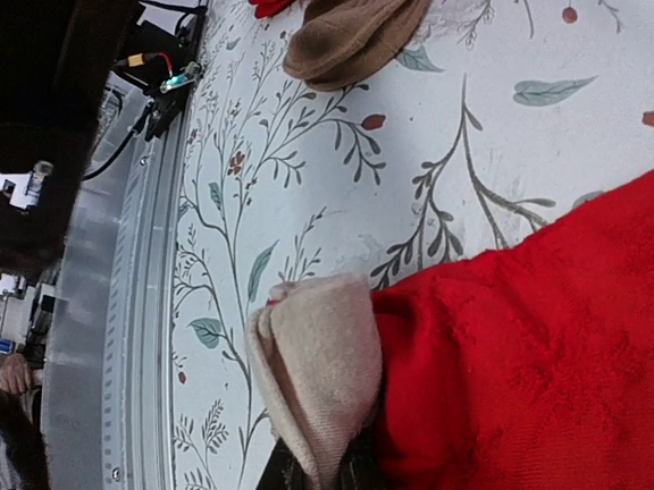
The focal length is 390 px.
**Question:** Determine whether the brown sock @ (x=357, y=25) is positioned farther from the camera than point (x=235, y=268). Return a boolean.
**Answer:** False

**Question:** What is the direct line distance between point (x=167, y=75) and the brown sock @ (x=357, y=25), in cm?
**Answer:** 29.0

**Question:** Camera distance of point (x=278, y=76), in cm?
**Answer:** 20.9

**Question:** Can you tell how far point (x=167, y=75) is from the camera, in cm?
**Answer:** 35.4

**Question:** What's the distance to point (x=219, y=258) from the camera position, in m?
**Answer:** 0.192

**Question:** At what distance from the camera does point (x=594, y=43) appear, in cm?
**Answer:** 8.8

